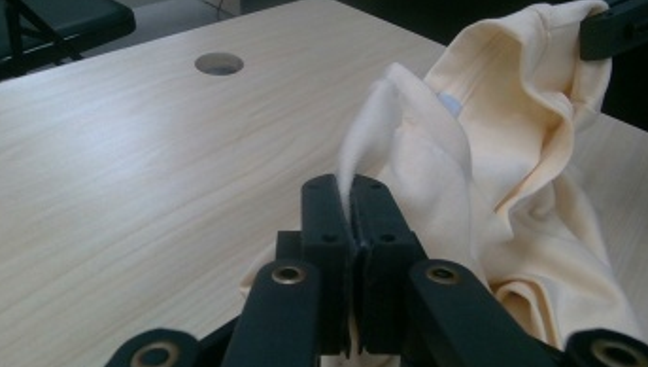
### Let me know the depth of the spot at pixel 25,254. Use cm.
22.3

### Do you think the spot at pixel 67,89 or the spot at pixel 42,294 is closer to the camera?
spot at pixel 42,294

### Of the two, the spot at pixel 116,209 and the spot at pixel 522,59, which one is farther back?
spot at pixel 116,209

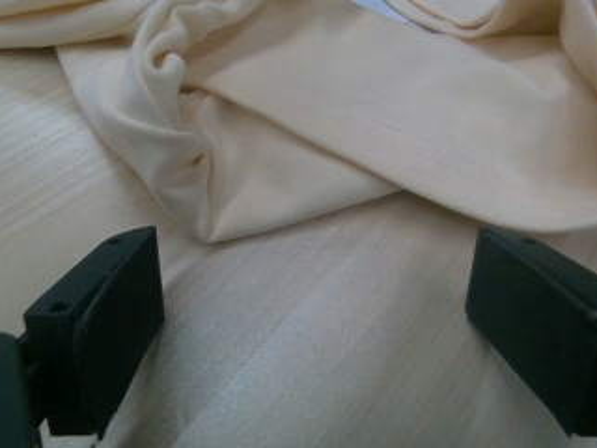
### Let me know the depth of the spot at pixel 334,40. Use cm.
13.6

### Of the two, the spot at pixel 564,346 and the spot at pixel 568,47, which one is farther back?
spot at pixel 568,47

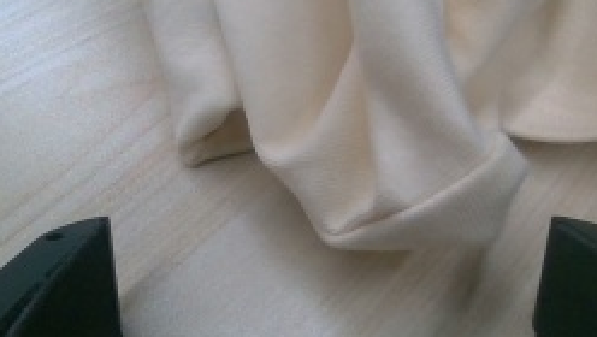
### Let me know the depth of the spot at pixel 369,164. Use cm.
9.4

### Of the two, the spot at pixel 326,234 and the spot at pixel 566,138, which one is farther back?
spot at pixel 566,138

